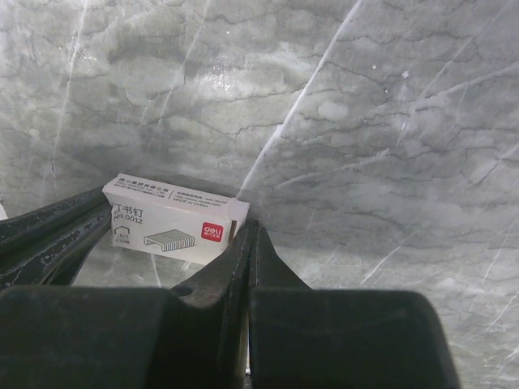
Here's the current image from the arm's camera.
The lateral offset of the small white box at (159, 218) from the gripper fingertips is 3.8 centimetres to the left.
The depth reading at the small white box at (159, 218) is 13.2 centimetres.
